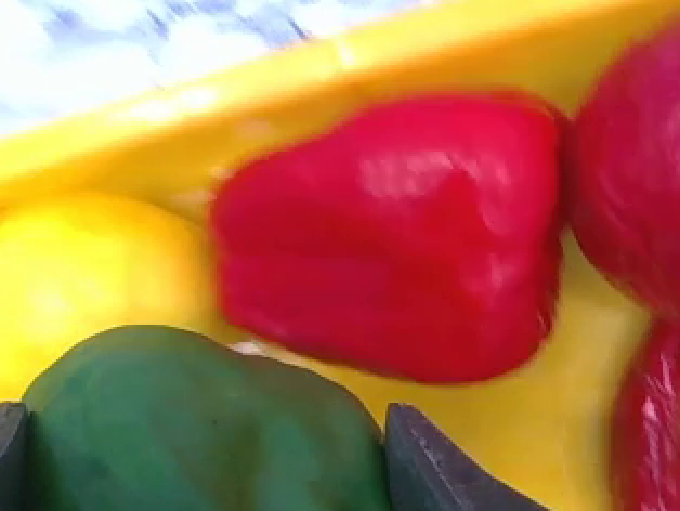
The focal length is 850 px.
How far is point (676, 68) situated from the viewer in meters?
0.17

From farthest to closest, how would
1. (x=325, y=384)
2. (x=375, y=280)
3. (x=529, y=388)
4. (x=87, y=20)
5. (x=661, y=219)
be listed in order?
(x=87, y=20) > (x=529, y=388) > (x=375, y=280) > (x=661, y=219) > (x=325, y=384)

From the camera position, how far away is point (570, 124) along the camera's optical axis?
191 mm

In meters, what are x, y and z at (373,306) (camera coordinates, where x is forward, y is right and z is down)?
(0.192, 0.007, 0.012)

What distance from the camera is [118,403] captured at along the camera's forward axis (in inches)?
4.77

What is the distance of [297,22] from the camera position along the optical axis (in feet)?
0.85

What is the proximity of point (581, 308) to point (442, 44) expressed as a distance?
91 mm

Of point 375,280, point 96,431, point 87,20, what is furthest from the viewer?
point 87,20

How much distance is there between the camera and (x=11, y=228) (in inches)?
8.95

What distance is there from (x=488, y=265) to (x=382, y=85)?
0.156 ft

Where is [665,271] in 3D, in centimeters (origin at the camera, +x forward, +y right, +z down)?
(17.5, 6.4, 0.4)

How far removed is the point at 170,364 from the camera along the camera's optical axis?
129 millimetres

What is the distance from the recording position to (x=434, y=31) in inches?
7.37

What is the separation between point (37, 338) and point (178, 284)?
4.1 centimetres

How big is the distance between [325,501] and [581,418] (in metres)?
0.14

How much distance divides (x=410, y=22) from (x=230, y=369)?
9.3 cm

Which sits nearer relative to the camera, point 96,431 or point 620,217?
point 96,431

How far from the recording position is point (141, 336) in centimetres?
13.7

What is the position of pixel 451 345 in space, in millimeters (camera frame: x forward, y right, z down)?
(187, 24, 20)

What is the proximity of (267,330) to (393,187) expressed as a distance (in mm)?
51

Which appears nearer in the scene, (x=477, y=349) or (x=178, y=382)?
(x=178, y=382)

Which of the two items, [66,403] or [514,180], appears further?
[514,180]

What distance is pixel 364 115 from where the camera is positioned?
7.59 inches
